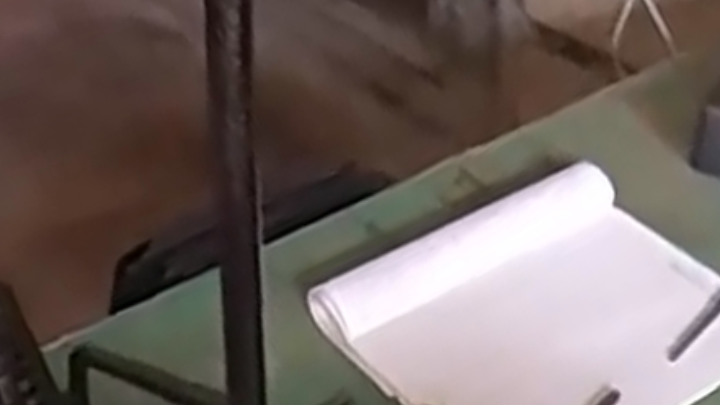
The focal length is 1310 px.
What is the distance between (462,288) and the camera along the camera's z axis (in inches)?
27.90

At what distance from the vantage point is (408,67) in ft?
5.670

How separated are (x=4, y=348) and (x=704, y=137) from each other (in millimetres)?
436

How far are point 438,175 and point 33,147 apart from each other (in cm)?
115.6

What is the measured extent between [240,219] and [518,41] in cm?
131.2

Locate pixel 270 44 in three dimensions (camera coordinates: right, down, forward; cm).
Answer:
(-12.6, -22.1, 183.7)

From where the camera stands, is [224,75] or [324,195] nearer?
[224,75]

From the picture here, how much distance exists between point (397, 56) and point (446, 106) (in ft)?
0.309

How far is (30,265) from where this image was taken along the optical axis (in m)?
1.714

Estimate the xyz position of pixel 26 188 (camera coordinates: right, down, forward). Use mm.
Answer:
(-455, -19, 1800)

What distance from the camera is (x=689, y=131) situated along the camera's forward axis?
83.1cm

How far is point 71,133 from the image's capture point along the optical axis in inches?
73.29

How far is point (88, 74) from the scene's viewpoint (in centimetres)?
193.8

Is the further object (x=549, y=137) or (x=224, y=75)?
(x=549, y=137)

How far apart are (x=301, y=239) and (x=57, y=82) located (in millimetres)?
1257

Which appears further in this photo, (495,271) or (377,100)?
(377,100)

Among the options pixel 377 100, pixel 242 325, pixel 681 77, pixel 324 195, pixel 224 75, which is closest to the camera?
pixel 224 75

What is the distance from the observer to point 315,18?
1821 mm

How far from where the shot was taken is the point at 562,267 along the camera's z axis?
0.718 m

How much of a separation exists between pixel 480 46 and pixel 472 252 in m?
0.951

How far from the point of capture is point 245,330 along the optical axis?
0.306m

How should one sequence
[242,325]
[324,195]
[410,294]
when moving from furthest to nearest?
[324,195]
[410,294]
[242,325]

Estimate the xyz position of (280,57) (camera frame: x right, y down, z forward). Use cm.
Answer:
(-11.2, -20.3, 184.2)
